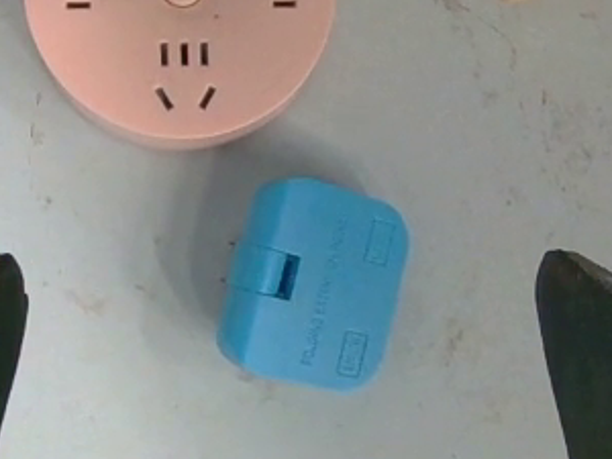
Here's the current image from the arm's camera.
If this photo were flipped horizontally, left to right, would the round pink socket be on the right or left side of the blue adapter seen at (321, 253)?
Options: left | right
right
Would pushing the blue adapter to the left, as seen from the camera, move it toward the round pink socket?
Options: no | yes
yes
